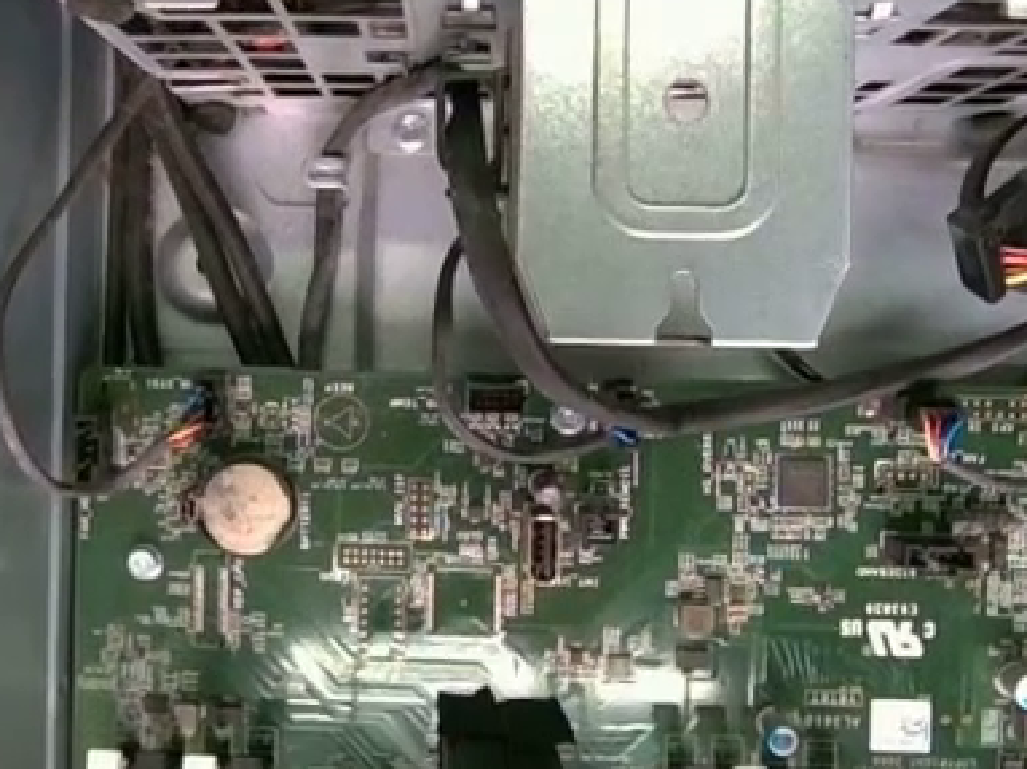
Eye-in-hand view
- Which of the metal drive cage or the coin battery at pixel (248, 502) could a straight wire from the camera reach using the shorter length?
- the metal drive cage
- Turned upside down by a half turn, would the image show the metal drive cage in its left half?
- yes
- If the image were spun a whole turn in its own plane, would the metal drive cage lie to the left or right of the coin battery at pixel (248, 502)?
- right
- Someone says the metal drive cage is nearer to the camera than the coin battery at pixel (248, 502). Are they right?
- yes
